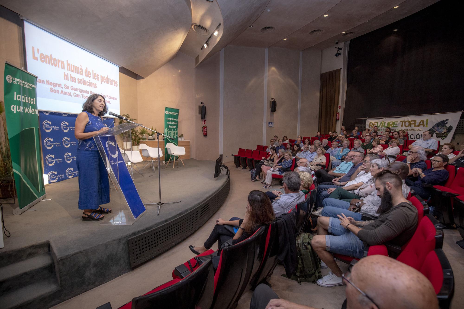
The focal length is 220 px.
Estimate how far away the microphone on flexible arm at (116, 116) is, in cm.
230.5
